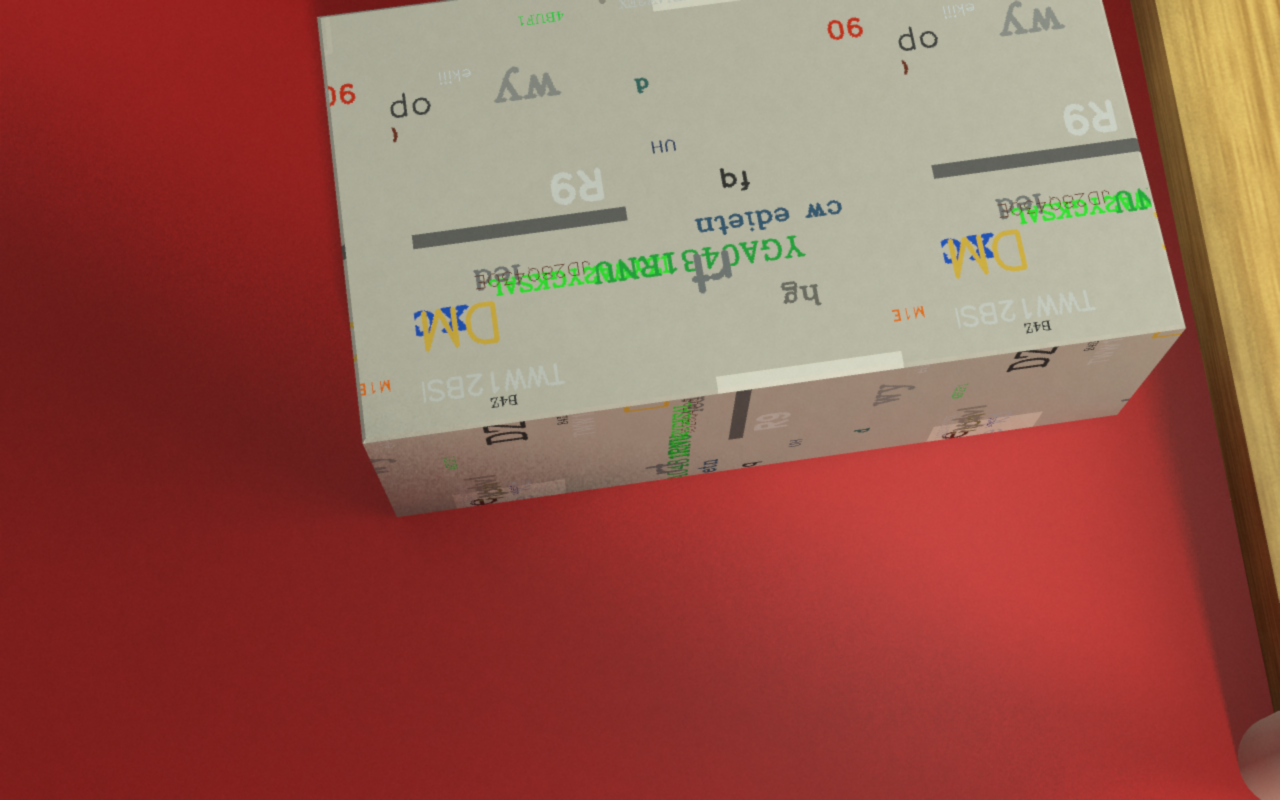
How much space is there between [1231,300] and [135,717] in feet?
0.87

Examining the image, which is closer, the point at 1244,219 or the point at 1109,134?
the point at 1109,134

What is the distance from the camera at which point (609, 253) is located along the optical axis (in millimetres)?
390

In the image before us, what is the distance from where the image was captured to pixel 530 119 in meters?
0.40

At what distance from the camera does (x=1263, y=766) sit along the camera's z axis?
401 mm

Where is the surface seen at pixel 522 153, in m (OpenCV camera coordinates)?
(-0.025, -0.052, 0.397)

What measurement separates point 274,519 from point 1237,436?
0.22 m

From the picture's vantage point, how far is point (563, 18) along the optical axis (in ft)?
1.33

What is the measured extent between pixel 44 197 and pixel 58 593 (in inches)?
3.90

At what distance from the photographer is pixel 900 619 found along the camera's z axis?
1.397ft

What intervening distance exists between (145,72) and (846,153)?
184mm

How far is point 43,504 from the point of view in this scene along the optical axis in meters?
0.43

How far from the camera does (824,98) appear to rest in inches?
15.79

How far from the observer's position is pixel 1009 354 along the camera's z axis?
1.262 ft

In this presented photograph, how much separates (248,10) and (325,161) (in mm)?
47

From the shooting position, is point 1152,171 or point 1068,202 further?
point 1152,171

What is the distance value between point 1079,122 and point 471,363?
0.455 ft

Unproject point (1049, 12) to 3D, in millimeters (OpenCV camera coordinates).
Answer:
(89, -84, 408)

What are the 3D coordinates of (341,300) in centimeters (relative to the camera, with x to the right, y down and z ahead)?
(-7.1, -2.4, 45.0)

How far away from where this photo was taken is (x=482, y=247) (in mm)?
390

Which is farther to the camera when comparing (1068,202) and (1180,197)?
(1180,197)
